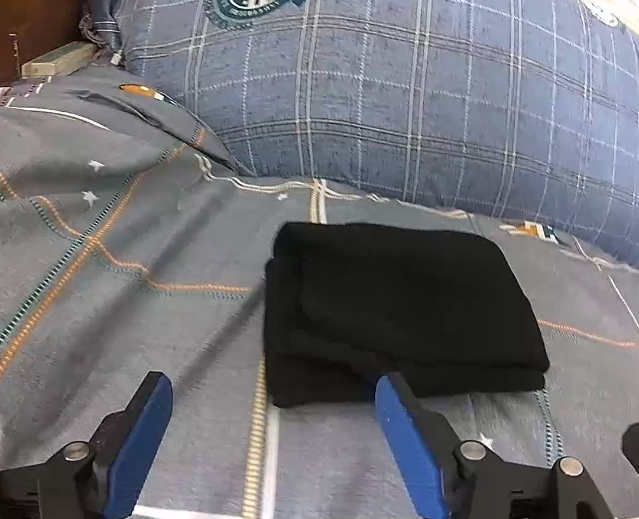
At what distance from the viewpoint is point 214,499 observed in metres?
0.17

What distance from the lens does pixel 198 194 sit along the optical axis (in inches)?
15.79

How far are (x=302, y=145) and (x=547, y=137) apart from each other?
0.39 m

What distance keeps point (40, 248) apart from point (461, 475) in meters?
0.29

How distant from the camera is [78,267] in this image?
0.23 m

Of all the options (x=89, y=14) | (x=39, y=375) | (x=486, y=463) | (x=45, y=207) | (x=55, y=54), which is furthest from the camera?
(x=89, y=14)

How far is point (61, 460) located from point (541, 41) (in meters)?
0.68

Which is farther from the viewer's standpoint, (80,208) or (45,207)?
(80,208)

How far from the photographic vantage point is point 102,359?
22.9cm

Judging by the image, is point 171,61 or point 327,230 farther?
point 171,61

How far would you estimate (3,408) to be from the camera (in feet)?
0.48

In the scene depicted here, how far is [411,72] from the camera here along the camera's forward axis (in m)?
0.45

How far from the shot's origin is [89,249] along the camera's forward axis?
0.814 feet

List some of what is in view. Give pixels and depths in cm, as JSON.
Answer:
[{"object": "pants", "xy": [395, 309], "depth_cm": 23.8}, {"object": "pillow", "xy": [425, 78], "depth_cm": 44.8}, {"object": "bedsheet", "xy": [99, 297], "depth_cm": 23.8}]

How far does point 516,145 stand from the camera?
1.560ft

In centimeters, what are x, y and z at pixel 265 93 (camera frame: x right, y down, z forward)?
(-6.9, -22.8, 45.6)

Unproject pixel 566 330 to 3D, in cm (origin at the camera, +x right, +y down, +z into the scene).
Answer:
(26.5, 6.9, 31.5)

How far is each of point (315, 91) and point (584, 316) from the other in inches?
17.37
